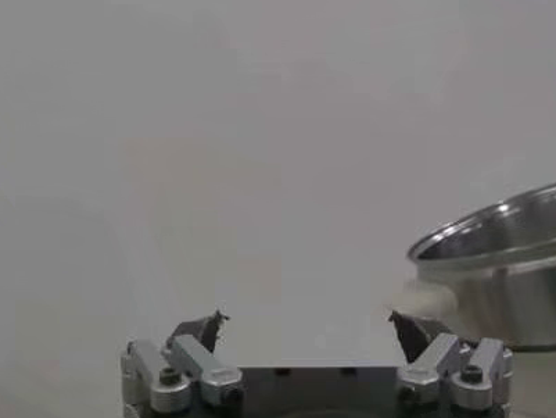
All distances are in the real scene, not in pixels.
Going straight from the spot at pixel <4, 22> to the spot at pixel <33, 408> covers 580 millimeters.
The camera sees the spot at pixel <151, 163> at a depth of 659 millimeters.
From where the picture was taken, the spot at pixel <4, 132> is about 666 millimeters away.
